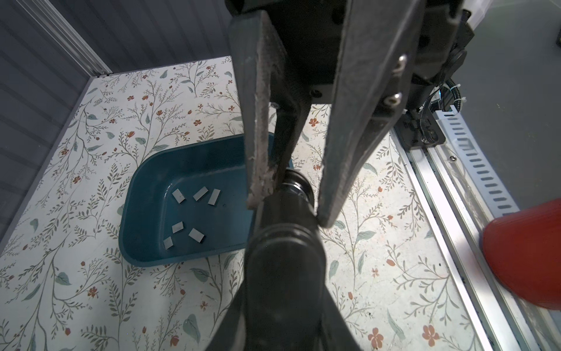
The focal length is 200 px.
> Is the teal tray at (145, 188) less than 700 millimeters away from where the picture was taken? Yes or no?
Yes.
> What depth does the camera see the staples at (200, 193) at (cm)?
That's 34.3 centimeters.
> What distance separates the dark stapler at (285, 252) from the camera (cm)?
The depth is 6.0 centimeters.
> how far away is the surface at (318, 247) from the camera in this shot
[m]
It's about 0.062 meters away.
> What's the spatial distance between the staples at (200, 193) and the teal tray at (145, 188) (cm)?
8.2 centimeters or so.
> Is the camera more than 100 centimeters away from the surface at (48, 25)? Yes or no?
No.
